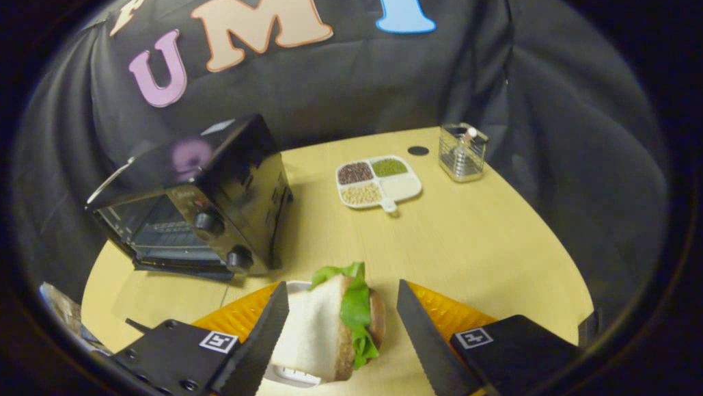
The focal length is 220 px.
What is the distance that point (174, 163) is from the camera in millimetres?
215

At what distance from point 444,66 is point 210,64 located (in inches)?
26.62

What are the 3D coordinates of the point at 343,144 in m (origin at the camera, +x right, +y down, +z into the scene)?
(-0.022, -0.167, 0.595)

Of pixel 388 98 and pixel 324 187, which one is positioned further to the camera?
pixel 388 98

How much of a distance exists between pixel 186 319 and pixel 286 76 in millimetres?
665

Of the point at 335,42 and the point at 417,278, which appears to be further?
the point at 335,42

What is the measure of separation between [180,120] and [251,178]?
0.589m

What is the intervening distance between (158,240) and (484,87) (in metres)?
0.994

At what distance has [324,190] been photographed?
442 millimetres

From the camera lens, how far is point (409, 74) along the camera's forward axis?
0.512m

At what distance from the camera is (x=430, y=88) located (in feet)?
1.776

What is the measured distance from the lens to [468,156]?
1.197 feet

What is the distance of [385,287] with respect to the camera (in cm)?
25.8

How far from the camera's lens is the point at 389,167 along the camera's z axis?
0.451 m

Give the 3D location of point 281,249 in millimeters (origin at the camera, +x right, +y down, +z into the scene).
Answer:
(-109, 93, 329)

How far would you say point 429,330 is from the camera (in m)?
0.081

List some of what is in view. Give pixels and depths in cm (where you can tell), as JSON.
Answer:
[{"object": "toaster oven", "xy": [197, 205], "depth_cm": 18.6}, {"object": "sandwich", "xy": [332, 332]}, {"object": "bench", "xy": [484, 249], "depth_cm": 27.3}, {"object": "small white dish", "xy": [292, 374]}]

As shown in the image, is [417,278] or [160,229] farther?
[160,229]
